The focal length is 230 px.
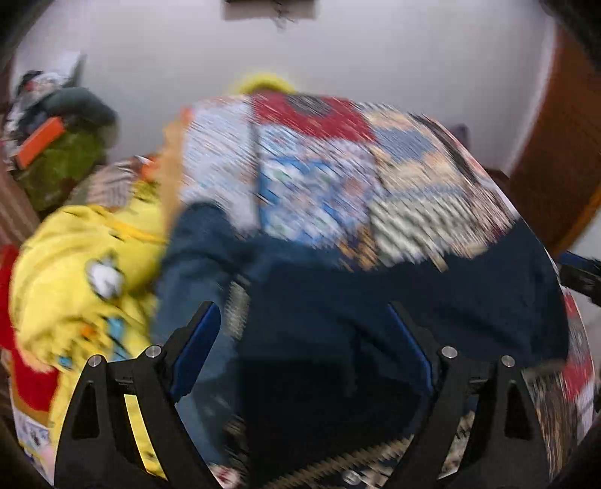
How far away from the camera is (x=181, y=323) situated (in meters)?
0.196

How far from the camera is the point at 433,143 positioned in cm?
37.5

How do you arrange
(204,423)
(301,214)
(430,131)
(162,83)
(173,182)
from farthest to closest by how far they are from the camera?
(162,83) > (430,131) > (301,214) > (173,182) > (204,423)

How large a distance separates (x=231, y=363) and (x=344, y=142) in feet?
1.260

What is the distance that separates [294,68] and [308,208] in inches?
37.80

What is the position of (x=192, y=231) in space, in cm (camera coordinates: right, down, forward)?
(-11.7, -1.2, 23.0)

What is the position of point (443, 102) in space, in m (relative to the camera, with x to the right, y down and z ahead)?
(0.891, -0.874, 1.036)

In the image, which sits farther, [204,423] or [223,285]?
[223,285]

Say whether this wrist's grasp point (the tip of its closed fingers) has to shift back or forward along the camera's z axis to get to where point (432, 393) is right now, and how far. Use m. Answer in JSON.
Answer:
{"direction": "back", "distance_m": 0.079}

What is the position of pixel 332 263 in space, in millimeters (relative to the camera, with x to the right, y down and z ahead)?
(40, 27, 294)

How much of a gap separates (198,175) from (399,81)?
4.094 ft

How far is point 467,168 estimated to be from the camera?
42.0 cm

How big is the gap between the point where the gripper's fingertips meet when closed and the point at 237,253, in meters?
0.133

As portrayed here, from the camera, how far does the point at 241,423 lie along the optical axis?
150mm

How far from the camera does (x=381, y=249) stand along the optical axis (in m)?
0.283

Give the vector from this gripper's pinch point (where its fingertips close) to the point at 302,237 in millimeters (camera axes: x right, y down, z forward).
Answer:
(2, -41, 198)

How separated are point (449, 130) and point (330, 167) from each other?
129.1 cm

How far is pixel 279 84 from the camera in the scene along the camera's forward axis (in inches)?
36.96

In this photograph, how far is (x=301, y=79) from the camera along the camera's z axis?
0.935 m

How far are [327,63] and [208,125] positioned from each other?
942 millimetres

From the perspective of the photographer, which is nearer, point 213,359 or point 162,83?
point 213,359

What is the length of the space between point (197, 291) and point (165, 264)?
0.051m

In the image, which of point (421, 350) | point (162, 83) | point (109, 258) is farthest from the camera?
point (162, 83)

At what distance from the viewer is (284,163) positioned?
0.310 meters

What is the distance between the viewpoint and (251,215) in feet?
0.974

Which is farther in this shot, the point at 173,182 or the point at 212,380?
the point at 173,182

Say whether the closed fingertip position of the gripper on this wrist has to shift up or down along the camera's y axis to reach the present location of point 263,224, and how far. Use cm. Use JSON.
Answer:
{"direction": "up", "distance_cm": 5.9}
